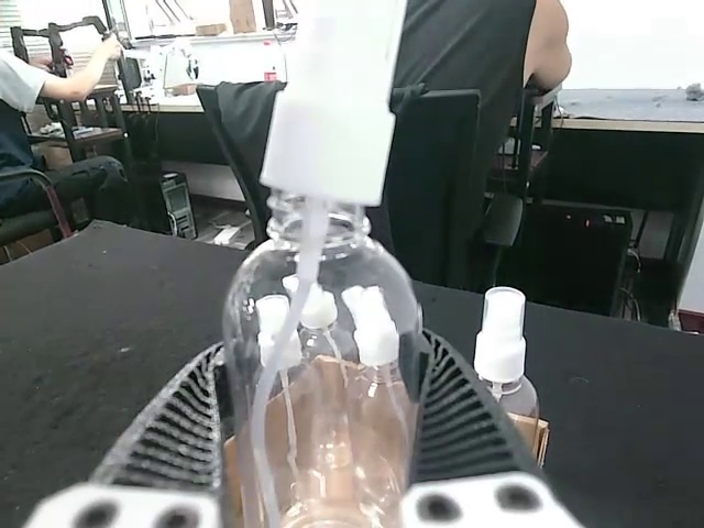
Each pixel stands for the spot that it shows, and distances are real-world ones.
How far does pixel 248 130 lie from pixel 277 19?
2.10 metres

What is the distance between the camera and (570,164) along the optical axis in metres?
1.57

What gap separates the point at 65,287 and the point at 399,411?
21.44 inches

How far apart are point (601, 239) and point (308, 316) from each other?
1.56 m

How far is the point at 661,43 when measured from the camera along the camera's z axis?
1.67 meters

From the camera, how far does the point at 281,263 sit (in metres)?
0.10

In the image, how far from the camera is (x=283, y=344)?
105 mm

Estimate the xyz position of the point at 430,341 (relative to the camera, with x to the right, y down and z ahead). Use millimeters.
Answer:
(20, 19, 117)

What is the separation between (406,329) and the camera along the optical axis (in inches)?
4.34

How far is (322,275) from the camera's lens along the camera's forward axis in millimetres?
105

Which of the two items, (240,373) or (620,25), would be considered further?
(620,25)

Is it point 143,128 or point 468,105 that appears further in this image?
point 143,128

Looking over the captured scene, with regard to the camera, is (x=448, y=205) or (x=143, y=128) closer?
(x=448, y=205)

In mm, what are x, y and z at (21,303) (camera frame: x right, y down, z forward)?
(-344, 46, 532)

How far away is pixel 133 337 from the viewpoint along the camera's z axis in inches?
17.92

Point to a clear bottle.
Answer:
[320, 375]

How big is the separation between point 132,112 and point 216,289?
1808 millimetres

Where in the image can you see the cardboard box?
(530, 437)

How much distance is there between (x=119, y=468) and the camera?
82mm
